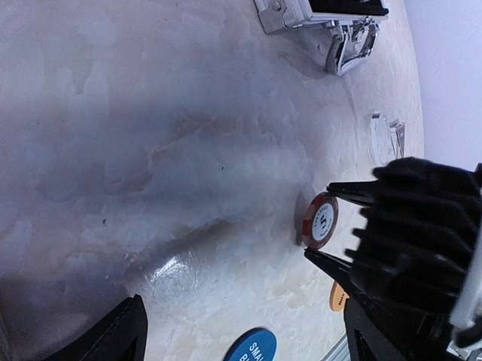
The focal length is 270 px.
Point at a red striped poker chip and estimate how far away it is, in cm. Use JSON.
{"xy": [320, 219], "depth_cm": 16.5}
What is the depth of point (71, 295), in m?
0.079
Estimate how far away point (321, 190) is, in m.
0.191
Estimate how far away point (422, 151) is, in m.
0.545
